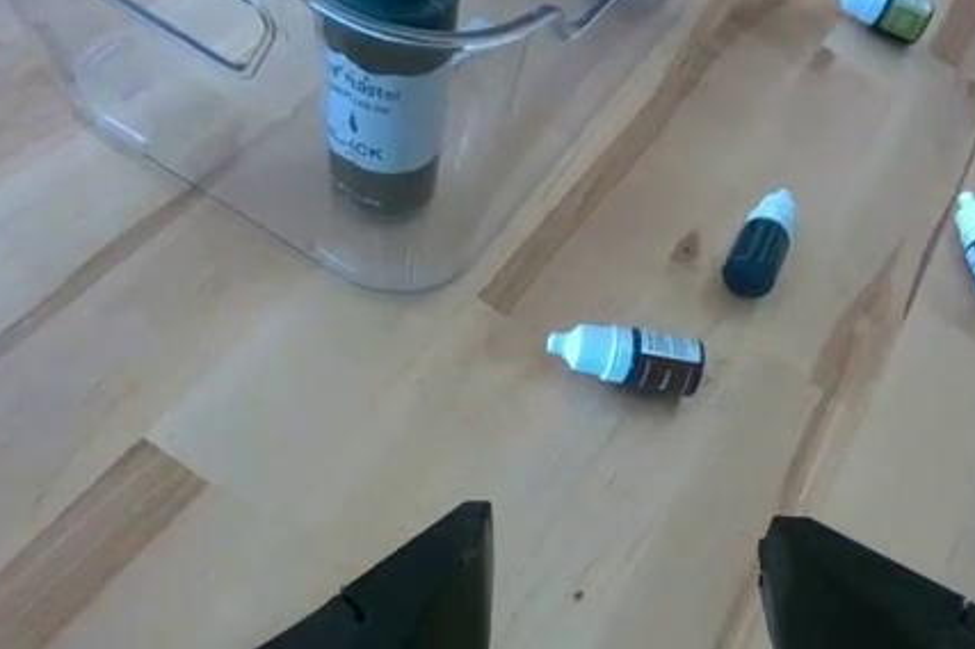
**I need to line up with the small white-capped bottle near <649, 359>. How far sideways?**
right by 14 mm

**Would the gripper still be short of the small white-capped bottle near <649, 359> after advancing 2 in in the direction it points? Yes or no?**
yes

